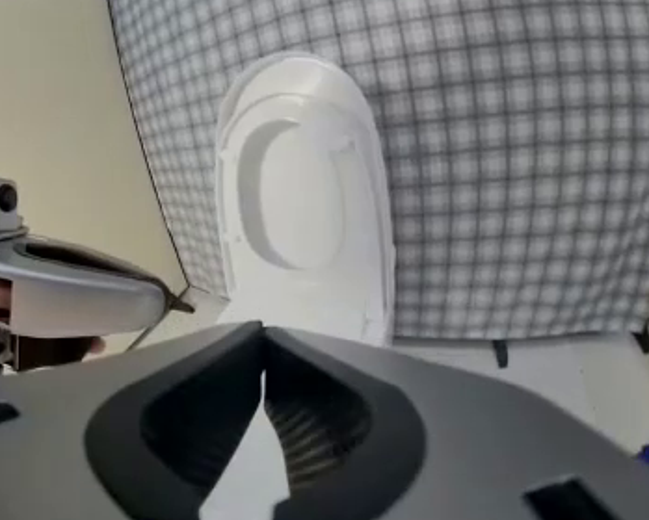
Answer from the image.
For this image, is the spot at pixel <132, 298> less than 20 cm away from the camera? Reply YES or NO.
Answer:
YES
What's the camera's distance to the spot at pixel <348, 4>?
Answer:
I'd say 49.5 cm.
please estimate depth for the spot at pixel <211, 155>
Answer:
87.0 cm.
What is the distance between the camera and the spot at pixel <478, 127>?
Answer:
About 60.0 cm.
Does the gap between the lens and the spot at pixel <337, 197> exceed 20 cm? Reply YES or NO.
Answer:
YES
